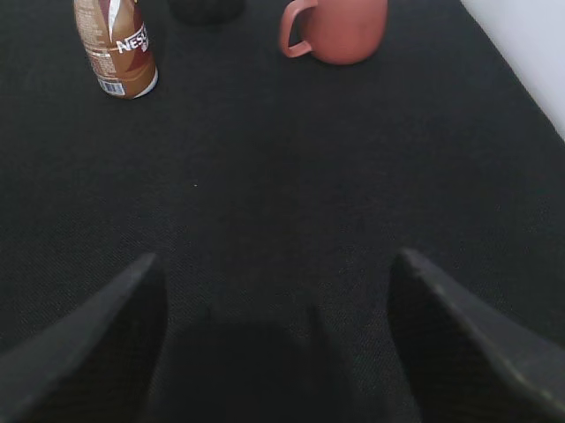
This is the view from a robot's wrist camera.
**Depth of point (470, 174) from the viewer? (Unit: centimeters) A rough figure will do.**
~32cm

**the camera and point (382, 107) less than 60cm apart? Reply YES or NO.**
YES

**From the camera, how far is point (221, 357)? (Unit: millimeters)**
~240mm

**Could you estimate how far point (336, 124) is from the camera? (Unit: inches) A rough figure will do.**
~14in

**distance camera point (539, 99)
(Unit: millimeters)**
~397mm

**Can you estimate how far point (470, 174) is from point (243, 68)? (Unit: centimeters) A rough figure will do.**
~21cm

